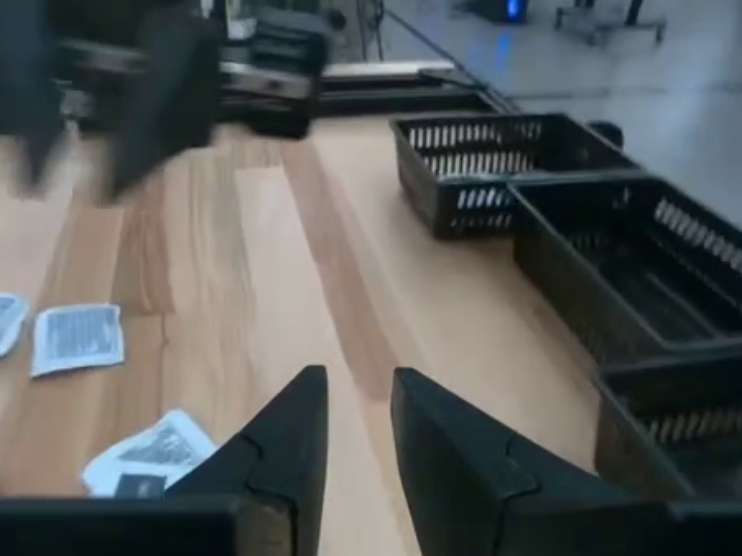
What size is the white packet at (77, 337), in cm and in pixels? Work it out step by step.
True span: about 4.7 cm
Endpoints: (33, 343), (121, 332)
Apparent span = sqrt((121 - 33)^2 + (343 - 332)^2) = 89 px
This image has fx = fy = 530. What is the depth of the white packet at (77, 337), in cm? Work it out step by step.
Depth = focal length * true span / apparent span = 530 * 4.7 / 89 = 28.0 cm
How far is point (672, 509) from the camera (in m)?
0.035
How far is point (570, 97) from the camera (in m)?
3.225
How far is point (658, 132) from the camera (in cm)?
285.3
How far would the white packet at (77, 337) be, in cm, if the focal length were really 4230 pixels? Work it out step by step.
Depth = focal length * true span / apparent span = 4230 * 4.7 / 89 = 223.4 cm
